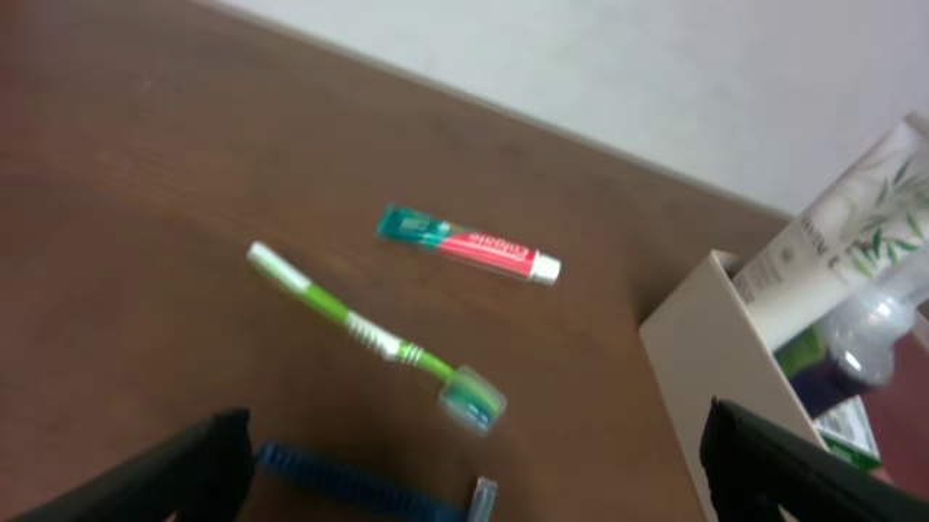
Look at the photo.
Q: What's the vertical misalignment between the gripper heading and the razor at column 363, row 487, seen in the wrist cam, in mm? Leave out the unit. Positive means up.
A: -129
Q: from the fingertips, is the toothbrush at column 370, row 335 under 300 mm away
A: Yes
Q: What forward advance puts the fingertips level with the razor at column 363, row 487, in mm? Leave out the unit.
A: 87
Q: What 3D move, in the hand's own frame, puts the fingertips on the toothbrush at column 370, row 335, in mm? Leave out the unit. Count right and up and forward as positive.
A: [-59, -97, 170]
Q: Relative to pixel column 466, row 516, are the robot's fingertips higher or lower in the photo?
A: Higher
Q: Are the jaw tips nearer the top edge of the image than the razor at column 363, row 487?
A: Yes
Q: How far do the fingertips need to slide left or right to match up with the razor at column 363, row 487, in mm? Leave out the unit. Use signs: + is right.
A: -50
